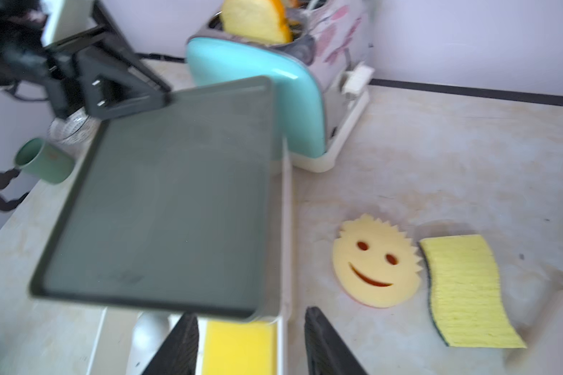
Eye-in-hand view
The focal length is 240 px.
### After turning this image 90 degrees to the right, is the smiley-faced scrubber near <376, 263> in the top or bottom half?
bottom

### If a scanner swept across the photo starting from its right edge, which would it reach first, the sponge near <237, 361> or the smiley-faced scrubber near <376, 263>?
the smiley-faced scrubber

